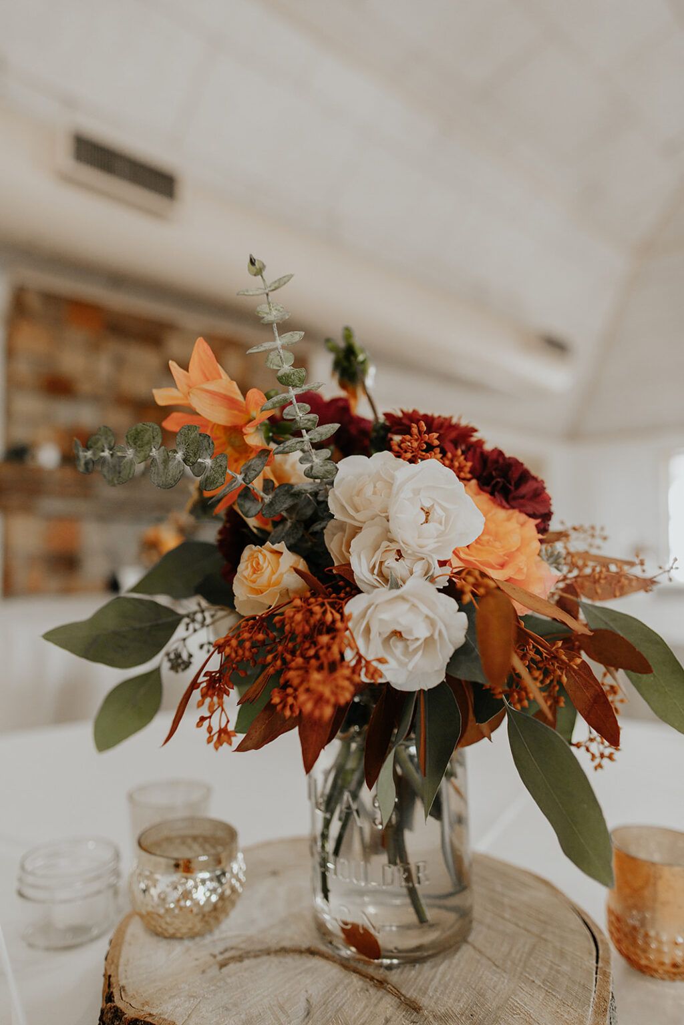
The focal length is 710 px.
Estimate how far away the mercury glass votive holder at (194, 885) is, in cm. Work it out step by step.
Edge pixels: (187, 817), (187, 938)
True span ~ 10.5 cm
Span in the image = 938 - 817 = 121 px
Distance from the camera = focal length * true span / span in the image = 710 * 10.5 / 121 = 61.6 cm
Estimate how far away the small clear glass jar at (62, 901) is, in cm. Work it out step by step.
Edge pixels: (69, 838), (68, 949)
True span ~ 10.7 cm
Span in the image = sqrt((69 - 68)**2 + (949 - 838)**2) = 111 px
Distance from the camera = focal length * true span / span in the image = 710 * 10.7 / 111 = 68.4 cm
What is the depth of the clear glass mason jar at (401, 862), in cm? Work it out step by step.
Edge pixels: (362, 729), (362, 961)
True span ~ 19.2 cm
Span in the image = 961 - 729 = 232 px
Distance from the camera = focal length * true span / span in the image = 710 * 19.2 / 232 = 58.8 cm
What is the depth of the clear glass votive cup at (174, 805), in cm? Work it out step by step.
Edge pixels: (129, 819), (210, 786)
True span ~ 10.0 cm
Span in the image = sqrt((210 - 129)**2 + (819 - 786)**2) = 87 px
Distance from the camera = focal length * true span / span in the image = 710 * 10.0 / 87 = 81.6 cm
